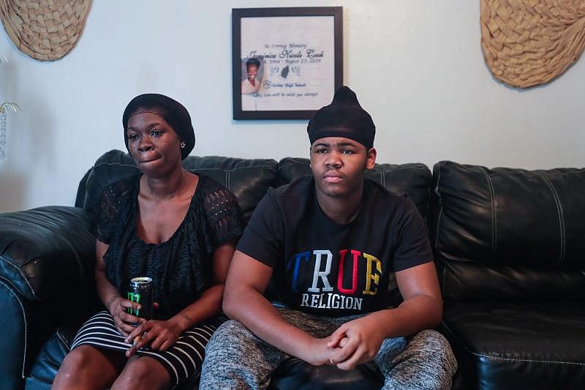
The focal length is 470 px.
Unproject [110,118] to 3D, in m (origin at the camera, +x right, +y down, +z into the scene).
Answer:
(-0.83, -0.34, 2.13)

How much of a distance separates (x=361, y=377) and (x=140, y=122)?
91 centimetres

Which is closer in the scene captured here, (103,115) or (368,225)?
(368,225)

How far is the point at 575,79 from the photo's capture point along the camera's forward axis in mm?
2041

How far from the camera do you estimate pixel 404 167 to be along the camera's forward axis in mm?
1822

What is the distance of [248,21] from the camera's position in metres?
2.05

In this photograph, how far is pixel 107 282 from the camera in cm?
141

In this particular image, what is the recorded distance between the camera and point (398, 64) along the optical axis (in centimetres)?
206

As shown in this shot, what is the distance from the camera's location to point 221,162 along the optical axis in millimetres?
1854

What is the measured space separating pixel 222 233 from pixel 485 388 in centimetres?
81

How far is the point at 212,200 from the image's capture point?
144cm

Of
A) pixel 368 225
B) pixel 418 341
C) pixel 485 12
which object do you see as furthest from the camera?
pixel 485 12

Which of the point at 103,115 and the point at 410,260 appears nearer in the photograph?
the point at 410,260

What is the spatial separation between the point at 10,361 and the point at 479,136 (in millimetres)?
1898

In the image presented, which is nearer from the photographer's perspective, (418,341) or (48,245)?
(418,341)

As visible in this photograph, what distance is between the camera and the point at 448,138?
6.81 feet

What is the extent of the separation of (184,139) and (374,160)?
573 mm

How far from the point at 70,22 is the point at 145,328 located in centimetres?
156

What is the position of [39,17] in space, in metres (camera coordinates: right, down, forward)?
(-1.13, -0.79, 2.11)

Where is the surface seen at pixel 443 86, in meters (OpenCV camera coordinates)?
(0.66, -0.47, 2.05)

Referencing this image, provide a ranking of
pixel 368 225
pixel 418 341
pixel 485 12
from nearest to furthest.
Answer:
pixel 418 341 → pixel 368 225 → pixel 485 12

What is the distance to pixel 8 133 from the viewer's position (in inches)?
84.8

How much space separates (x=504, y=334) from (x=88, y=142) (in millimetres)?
1841
